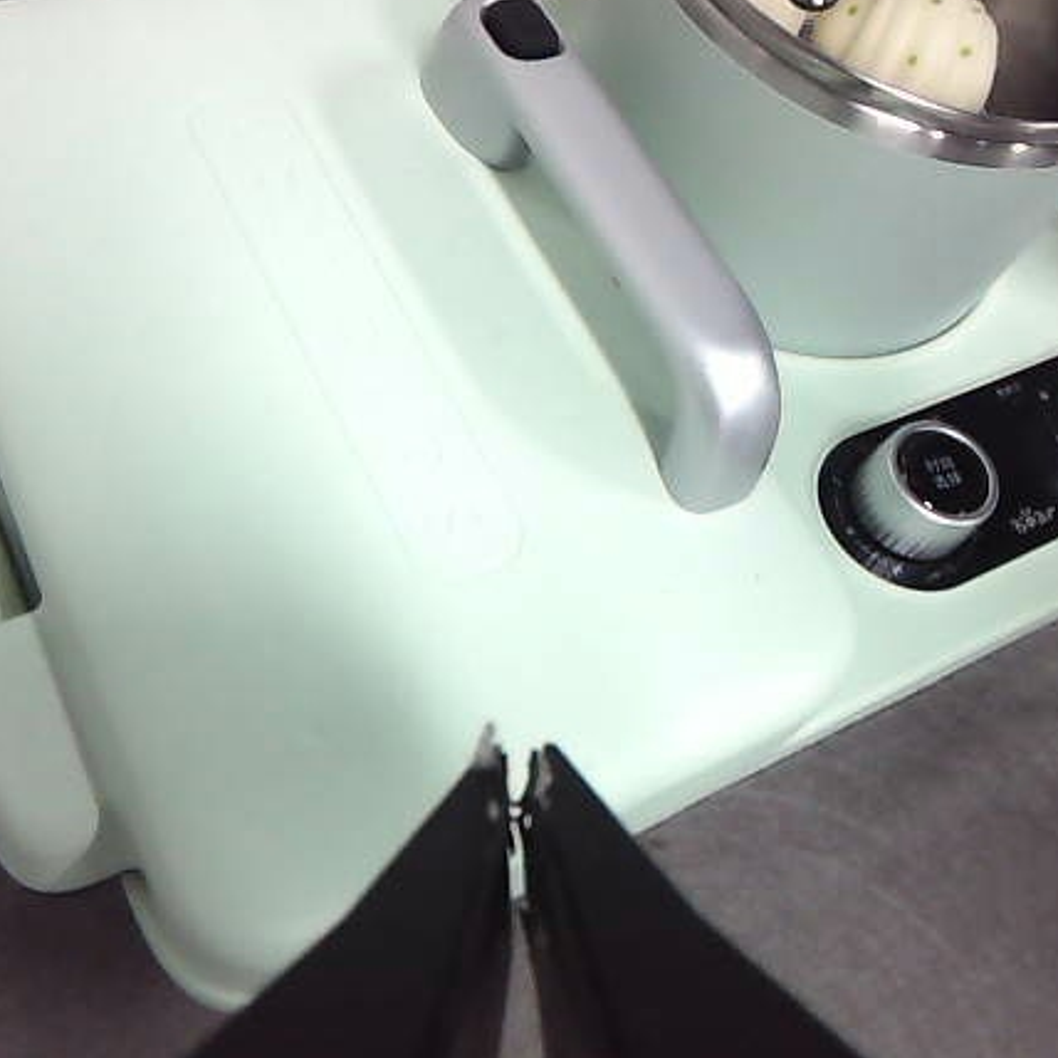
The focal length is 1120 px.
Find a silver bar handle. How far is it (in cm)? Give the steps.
Location: (510, 87)
Opposite edges: (465, 0), (759, 476)
Apparent span = √((759 − 465)² + (476 − 0)²) = 559 px
True span ≈ 13.6 cm
Depth = focal length × true span / apparent span = 1120 × 13.6 / 559 = 27.2 cm
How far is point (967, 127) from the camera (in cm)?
26.2
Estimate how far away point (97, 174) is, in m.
0.272
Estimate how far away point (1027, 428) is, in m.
0.338
